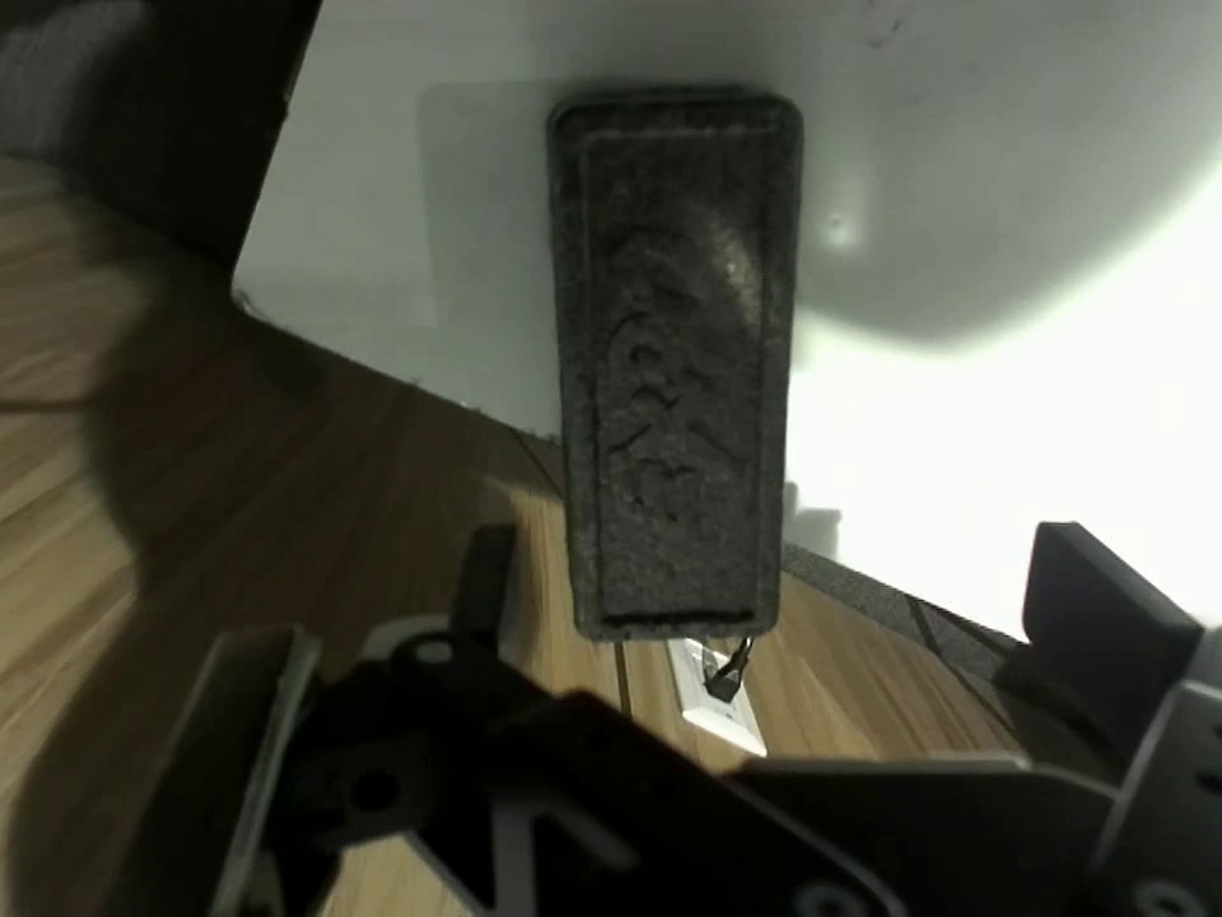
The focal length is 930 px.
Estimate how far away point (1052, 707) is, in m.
1.317
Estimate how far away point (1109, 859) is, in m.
0.073
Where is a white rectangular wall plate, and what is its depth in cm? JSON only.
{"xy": [724, 721], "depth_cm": 77.6}
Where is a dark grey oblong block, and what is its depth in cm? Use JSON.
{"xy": [675, 368], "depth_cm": 19.9}
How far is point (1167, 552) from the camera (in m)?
0.250
